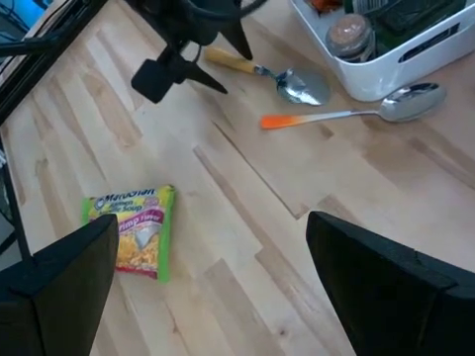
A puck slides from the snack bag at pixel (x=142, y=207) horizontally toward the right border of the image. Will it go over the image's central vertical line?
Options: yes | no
yes

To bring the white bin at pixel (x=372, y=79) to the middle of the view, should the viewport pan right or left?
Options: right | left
right

